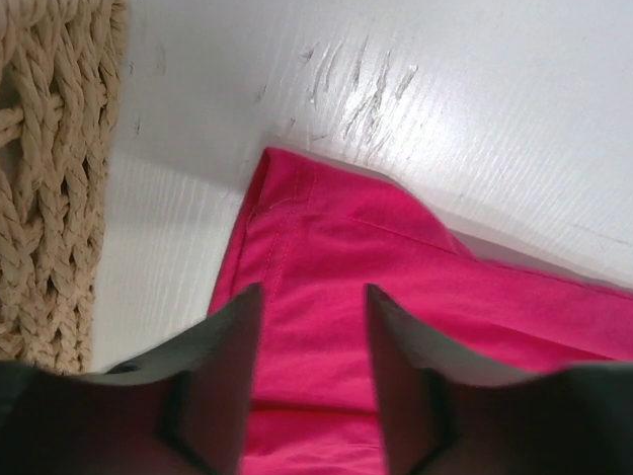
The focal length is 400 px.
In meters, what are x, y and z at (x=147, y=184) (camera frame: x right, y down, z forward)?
(-0.070, -0.022, 0.165)

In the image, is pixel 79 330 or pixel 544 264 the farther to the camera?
pixel 544 264

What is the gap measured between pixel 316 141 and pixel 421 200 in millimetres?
58

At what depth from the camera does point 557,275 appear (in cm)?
22.2

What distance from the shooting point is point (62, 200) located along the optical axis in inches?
4.79

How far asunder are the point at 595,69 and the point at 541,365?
174mm

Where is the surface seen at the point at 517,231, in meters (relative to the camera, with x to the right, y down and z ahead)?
(0.103, -0.003, 0.203)

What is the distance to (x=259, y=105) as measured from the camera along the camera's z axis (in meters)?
0.154

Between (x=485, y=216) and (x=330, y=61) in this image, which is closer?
(x=330, y=61)

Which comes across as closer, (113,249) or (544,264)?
(113,249)

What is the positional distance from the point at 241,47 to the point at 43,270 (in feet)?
0.325

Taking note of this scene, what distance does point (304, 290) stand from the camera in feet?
0.652

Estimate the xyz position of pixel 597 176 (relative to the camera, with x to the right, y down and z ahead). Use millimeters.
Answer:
(136, -29, 191)

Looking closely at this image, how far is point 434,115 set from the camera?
0.164 m

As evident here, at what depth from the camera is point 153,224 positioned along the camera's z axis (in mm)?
175

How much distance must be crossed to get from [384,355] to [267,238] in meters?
0.093

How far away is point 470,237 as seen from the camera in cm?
20.1

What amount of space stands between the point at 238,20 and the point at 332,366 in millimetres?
182

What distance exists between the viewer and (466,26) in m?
0.148

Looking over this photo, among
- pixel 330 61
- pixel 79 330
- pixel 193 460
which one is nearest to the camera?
pixel 193 460

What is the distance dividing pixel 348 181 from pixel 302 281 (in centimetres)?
5.5

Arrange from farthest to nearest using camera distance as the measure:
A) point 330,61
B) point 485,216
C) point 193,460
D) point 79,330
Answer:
point 485,216 > point 79,330 > point 330,61 > point 193,460

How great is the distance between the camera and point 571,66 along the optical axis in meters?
0.160
